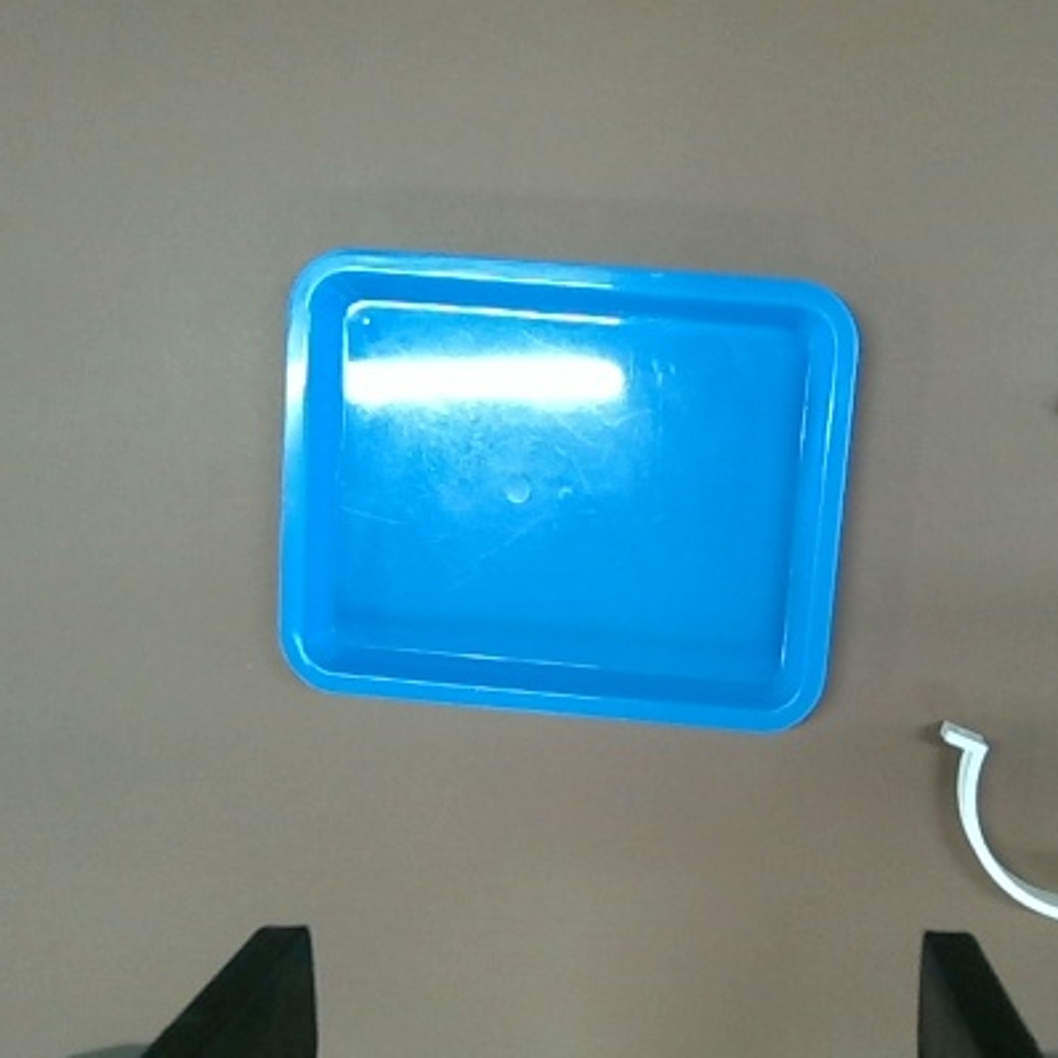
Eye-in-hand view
How far from the camera would you say the blue tray seen at (562, 477) is? Round it.
Answer:
About 63 centimeters.
the blue tray seen at (562, 477), width
Round it.
Answer:
About 33 centimeters.
